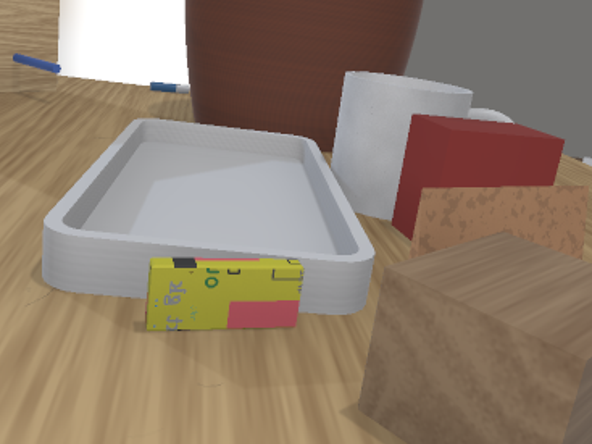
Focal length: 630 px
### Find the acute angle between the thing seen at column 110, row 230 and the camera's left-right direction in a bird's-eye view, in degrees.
about 85°

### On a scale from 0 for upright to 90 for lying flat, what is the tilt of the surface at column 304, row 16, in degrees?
about 4°

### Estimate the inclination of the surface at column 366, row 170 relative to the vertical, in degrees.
about 0°

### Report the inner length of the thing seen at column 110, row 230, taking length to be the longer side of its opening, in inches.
about 9.0 inches

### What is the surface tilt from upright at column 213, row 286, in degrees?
about 0°

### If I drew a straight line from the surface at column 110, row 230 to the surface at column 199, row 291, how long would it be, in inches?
about 3.3 inches

